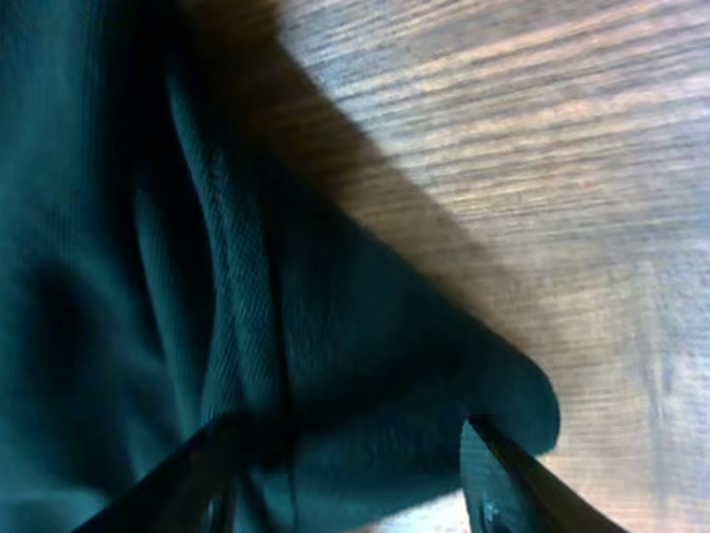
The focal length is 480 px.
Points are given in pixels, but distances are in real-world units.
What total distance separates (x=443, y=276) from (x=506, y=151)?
2.9 centimetres

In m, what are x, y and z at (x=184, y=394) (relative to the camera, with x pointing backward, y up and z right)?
(-0.109, -0.029, -0.039)

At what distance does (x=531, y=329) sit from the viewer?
0.333 feet

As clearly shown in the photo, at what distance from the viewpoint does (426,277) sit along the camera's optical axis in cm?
10.6

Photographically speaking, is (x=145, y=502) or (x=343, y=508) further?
(x=343, y=508)

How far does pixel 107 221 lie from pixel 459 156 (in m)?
0.071

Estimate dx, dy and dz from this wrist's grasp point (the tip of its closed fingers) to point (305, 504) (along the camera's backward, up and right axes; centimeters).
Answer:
(-1.6, -2.0, -1.2)

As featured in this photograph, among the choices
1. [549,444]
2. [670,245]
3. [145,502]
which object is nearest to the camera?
[145,502]

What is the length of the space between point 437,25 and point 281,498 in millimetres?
105

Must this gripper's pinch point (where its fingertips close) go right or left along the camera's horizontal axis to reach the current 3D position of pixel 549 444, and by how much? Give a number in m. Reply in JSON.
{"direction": "right", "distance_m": 0.043}

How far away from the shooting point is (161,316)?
0.103 metres

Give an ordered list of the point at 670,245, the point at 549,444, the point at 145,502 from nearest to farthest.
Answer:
1. the point at 145,502
2. the point at 670,245
3. the point at 549,444

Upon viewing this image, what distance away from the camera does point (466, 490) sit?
0.305 ft

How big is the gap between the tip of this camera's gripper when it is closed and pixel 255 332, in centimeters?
3.0

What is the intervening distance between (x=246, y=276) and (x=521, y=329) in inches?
2.31

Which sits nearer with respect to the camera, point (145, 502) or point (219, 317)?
point (145, 502)

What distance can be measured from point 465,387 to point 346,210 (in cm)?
4.5

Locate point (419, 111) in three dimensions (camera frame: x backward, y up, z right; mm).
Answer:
(-93, 30, 13)

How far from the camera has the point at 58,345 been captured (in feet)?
0.369

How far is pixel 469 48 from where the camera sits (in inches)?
3.39

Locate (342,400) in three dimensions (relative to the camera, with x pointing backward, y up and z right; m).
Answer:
(-0.101, -0.028, -0.003)

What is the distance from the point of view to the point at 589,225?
0.090 metres

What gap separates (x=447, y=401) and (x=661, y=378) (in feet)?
0.142

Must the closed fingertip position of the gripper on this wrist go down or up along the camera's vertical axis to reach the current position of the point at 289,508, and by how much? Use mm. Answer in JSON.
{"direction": "down", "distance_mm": 22}

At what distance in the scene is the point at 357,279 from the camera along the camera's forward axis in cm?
9.8

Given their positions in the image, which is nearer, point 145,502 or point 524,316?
point 145,502

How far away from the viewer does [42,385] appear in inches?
4.56
